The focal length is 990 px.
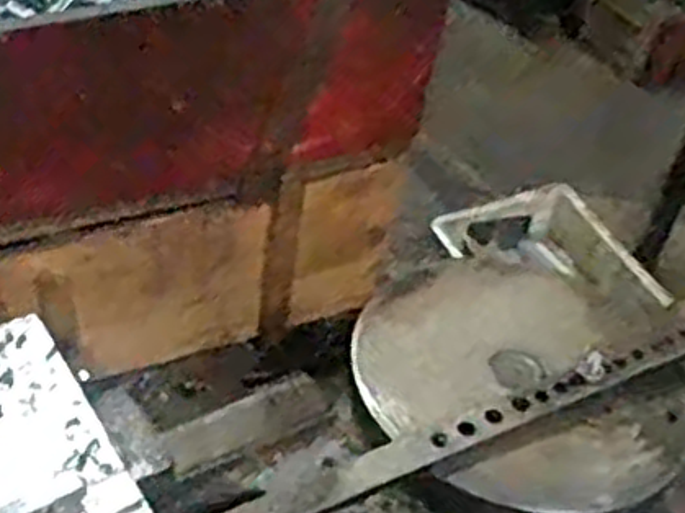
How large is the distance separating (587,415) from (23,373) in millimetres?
319

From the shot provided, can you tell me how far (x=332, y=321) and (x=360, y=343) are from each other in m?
0.184

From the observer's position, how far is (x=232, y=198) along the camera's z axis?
689mm

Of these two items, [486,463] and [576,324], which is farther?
[576,324]

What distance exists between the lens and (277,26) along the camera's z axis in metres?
0.608

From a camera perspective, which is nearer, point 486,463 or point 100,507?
point 100,507

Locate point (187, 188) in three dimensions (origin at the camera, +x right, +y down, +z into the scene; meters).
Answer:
(-0.104, -0.046, 0.666)

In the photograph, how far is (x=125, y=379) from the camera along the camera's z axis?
754 mm

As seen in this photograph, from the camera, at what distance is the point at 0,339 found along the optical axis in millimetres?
525

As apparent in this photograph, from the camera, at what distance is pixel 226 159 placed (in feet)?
2.184

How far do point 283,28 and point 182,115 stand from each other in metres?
0.084

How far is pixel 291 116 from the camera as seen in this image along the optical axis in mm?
662

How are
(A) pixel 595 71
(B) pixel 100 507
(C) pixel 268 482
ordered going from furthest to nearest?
(A) pixel 595 71 → (C) pixel 268 482 → (B) pixel 100 507

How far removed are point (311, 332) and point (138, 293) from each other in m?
0.158

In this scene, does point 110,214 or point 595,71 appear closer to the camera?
point 110,214

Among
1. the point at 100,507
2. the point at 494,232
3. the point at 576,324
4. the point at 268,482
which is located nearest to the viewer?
the point at 100,507

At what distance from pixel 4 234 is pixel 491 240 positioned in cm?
41.5

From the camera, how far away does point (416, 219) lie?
93.0 centimetres

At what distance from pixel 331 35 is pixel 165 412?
1.029ft

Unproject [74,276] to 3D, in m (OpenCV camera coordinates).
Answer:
(-0.181, 0.014, 0.658)

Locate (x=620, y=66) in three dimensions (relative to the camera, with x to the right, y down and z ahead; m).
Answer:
(0.627, -0.448, 2.551)

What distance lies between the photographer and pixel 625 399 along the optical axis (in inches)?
24.30

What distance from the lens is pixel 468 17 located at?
237.3 centimetres
